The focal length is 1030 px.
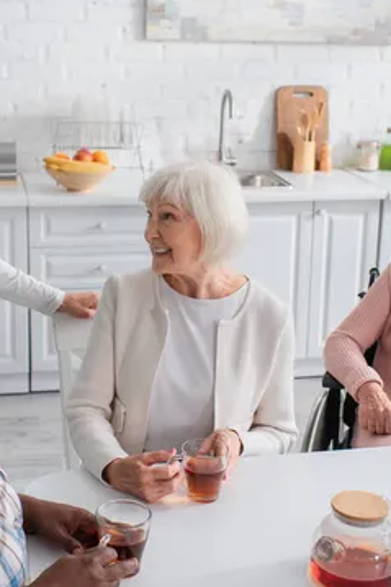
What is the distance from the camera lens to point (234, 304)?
2133 millimetres

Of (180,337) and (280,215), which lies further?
(280,215)

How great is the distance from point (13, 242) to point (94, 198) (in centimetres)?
34

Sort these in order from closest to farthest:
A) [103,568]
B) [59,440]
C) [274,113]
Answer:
[103,568] → [59,440] → [274,113]

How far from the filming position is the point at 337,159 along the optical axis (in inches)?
183

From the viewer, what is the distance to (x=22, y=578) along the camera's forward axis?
147 cm

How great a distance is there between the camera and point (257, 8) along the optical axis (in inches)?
171

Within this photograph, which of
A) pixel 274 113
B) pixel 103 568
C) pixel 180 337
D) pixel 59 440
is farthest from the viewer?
pixel 274 113

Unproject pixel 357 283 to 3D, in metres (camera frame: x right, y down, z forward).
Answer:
(0.66, -0.04, 4.24)

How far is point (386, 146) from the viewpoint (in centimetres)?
459

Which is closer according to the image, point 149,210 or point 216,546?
point 216,546

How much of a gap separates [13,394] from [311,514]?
8.24 feet

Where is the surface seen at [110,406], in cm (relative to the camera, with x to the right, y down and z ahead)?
(-17, 23, 212)

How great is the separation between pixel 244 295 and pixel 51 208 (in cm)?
189

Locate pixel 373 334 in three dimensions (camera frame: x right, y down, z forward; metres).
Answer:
(0.45, 0.10, 2.63)

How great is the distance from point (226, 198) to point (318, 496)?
2.12 feet

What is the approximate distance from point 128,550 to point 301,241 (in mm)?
2679

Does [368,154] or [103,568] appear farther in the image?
[368,154]

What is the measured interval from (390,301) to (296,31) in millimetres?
2111

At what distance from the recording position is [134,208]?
3972 millimetres

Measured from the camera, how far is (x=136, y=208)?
397cm

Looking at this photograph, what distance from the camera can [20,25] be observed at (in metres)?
4.16

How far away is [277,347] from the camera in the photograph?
2116 mm
